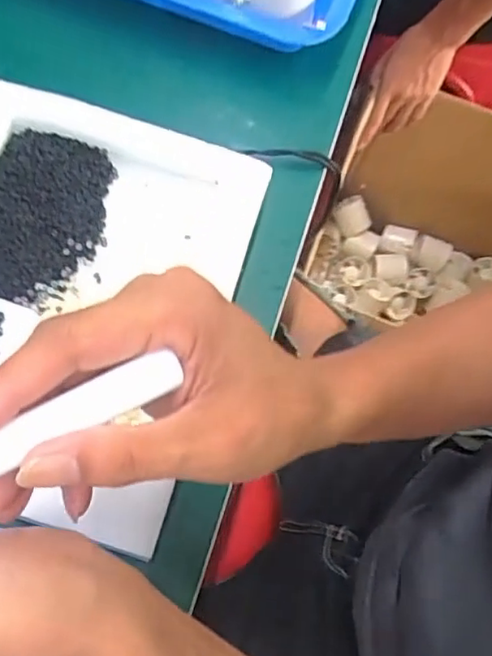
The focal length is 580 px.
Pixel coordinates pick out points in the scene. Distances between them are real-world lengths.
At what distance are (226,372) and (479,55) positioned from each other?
901 mm

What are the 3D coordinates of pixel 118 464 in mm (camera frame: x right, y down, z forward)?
(-42, 46, 182)

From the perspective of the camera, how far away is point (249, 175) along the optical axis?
382mm

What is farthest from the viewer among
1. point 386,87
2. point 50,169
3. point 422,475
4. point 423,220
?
point 423,220

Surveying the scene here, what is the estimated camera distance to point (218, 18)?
0.431 meters

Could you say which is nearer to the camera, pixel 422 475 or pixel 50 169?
pixel 50 169

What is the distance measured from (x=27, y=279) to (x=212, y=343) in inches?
6.90

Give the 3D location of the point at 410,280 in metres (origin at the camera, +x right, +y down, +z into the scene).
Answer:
(0.280, -0.073, 1.140)

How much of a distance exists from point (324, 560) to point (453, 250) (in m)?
0.818

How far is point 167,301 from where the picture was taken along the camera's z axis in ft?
0.641

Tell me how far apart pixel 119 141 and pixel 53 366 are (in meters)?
0.235

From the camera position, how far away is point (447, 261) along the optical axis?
1163 mm

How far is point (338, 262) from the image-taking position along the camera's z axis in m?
1.134

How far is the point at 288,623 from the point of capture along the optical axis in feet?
1.471

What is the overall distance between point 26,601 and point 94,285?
0.213m

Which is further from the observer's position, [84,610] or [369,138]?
[369,138]

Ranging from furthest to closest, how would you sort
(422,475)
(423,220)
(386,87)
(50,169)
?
(423,220) → (386,87) → (422,475) → (50,169)

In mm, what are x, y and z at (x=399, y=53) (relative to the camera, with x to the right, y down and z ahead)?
(192, -357, 885)

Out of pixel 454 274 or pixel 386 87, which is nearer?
pixel 386 87

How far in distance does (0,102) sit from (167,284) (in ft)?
0.816

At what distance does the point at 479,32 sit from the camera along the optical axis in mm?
870

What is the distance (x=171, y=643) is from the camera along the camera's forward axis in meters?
0.206

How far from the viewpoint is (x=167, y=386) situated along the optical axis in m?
0.200
